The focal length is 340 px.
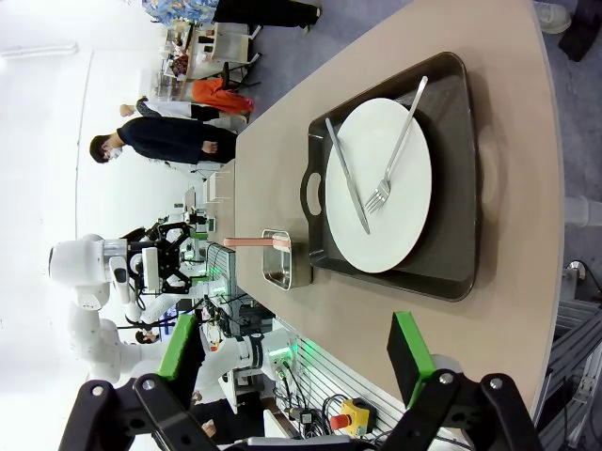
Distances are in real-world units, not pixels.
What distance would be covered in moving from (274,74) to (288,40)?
45.3 centimetres

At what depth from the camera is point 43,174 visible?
138.75 inches

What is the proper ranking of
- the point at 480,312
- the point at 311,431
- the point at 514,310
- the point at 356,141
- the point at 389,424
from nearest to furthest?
the point at 514,310
the point at 480,312
the point at 356,141
the point at 389,424
the point at 311,431

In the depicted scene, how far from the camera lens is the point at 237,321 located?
87.72 inches

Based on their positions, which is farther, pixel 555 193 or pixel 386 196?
pixel 386 196

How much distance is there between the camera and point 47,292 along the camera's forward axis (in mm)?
3559

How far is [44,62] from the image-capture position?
3.362 metres

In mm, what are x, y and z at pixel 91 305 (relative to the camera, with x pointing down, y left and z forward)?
(158, 446, 617)

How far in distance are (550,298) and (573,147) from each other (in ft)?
3.641

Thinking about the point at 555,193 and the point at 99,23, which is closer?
the point at 555,193

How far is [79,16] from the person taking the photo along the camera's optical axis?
299.6cm

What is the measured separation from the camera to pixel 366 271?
50.4cm

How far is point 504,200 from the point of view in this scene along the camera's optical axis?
317mm

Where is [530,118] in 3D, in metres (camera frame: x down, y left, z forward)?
(-0.115, -0.232, 0.279)

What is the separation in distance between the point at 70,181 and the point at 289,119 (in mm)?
4185

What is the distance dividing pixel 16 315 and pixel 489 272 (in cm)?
510.7

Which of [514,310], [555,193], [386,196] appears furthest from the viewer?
[386,196]

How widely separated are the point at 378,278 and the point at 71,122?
4755 millimetres

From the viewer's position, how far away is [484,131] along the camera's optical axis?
1.099 feet

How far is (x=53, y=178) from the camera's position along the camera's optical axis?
11.809 ft

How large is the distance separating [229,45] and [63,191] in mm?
2877

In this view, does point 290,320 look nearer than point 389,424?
No

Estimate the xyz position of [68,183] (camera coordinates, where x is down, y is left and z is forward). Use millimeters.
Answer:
(-630, 3064, 3712)
